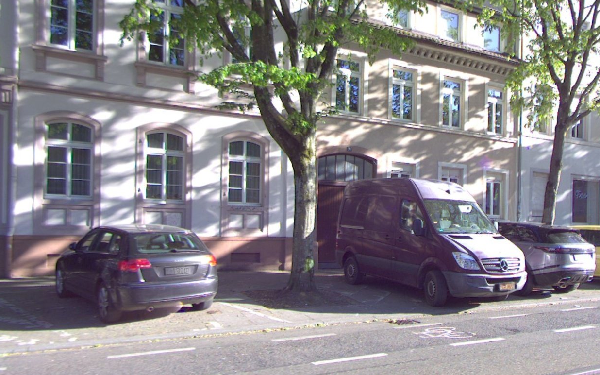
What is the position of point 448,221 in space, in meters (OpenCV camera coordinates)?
(3.53, 0.77, 11.01)

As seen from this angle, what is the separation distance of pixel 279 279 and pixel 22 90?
7.44m

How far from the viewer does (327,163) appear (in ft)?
60.5

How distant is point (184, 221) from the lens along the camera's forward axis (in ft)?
44.6

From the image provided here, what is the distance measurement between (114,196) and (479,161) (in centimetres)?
1258

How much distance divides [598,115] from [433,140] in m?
9.59

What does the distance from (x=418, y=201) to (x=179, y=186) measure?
6.98 meters

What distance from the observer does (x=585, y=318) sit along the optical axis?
24.5 ft

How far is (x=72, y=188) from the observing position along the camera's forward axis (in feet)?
43.0

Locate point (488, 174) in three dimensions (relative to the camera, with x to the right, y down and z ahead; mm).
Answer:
(7382, -511, 18031)

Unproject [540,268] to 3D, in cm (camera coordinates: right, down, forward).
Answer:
(533, 173, 1001)

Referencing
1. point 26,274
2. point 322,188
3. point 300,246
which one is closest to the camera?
point 300,246

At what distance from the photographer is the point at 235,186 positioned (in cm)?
1437

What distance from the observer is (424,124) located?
16.7 meters

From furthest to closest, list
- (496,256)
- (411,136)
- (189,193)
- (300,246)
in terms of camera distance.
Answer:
(411,136), (189,193), (300,246), (496,256)

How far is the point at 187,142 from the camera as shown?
1369 cm

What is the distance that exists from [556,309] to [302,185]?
5528 mm

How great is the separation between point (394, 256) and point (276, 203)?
5195 millimetres

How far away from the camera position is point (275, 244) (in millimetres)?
14435

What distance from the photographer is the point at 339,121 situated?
50.8 ft

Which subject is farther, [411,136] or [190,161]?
[411,136]

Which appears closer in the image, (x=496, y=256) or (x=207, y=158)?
(x=496, y=256)

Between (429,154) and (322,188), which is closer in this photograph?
(322,188)
